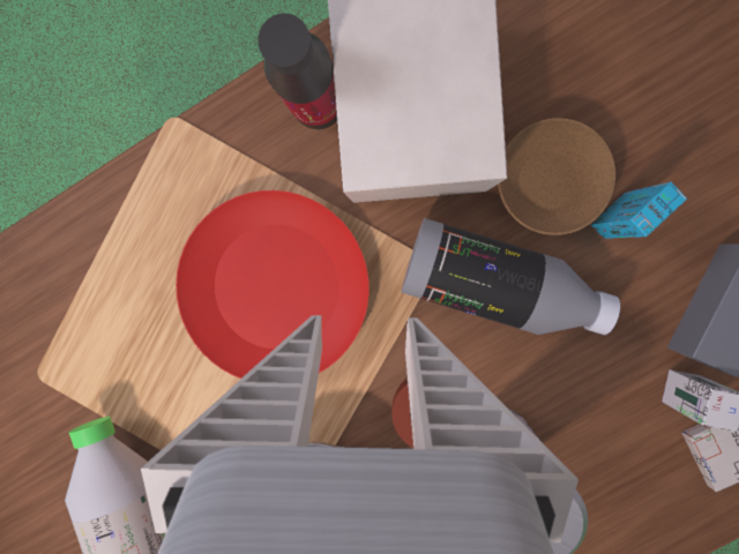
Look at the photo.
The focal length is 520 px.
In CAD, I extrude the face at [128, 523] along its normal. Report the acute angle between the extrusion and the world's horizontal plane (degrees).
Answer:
49
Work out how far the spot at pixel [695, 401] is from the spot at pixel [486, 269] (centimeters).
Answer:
18.3
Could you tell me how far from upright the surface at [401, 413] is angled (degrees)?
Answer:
90
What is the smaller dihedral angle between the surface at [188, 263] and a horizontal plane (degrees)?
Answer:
35
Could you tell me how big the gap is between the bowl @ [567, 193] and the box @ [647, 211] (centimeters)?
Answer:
0.6
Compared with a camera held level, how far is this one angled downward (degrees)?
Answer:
85
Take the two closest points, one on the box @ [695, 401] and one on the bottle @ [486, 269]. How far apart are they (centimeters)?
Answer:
7.3
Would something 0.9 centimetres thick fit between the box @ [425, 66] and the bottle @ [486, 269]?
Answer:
yes
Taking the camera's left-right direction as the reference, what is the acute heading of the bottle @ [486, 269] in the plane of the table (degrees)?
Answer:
17
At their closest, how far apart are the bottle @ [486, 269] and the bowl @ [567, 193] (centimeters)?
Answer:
1.5
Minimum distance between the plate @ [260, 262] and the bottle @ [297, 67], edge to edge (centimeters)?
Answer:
5.5
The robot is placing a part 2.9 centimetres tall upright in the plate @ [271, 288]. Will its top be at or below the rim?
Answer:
no
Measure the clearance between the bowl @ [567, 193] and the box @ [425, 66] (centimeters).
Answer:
0.5
